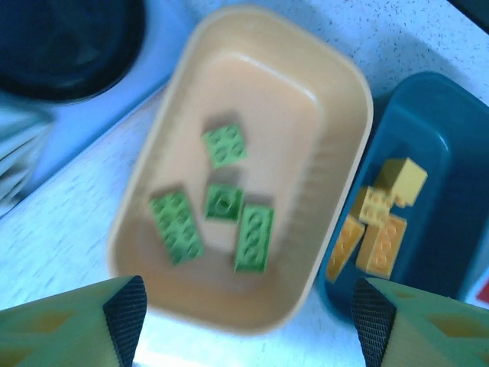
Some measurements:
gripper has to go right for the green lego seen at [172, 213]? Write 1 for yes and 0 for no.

0

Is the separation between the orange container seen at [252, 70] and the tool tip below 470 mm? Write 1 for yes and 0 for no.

1

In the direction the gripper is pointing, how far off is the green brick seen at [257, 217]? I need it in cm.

Close to 17.3 cm.

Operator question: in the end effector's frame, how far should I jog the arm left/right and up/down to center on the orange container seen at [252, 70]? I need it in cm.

It's 0.2 cm right and 3.9 cm up in the gripper's frame.

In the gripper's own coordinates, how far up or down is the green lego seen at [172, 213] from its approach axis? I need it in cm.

The TCP, moving up or down in gripper coordinates to center on the green lego seen at [172, 213], needs to go 7.1 cm down.

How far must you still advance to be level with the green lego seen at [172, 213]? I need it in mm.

Looks like 154 mm.

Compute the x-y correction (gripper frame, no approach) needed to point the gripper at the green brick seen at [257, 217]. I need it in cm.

To line the gripper up with the green brick seen at [257, 217] in its own frame, it should move 0.8 cm right and 8.6 cm down.

